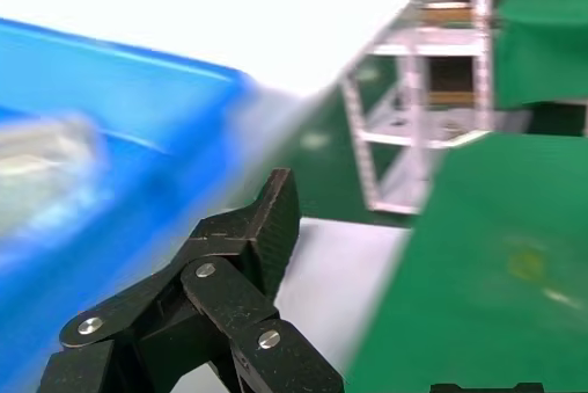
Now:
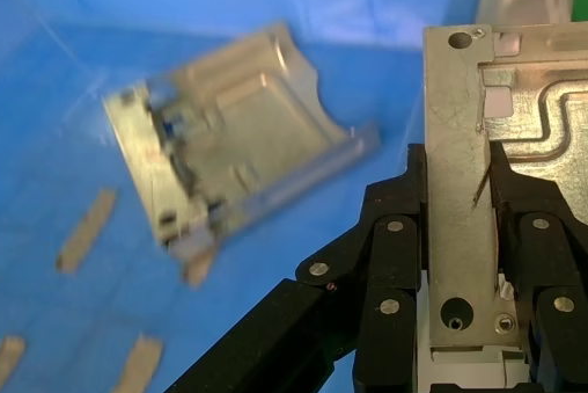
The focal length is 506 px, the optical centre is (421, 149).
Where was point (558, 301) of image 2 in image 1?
on the gripper
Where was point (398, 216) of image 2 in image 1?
on the gripper
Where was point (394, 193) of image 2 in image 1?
on the gripper
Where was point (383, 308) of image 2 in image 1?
on the gripper
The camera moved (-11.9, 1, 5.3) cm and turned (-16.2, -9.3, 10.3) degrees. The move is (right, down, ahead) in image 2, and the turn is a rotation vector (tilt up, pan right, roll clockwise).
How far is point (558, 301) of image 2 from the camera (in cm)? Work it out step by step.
Same point in image 1: it moves with the camera, so can't triangulate
Depth by eye ≈ 9.7 cm
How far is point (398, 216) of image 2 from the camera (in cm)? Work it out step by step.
Same point in image 1: it moves with the camera, so can't triangulate
Depth by eye ≈ 12.6 cm
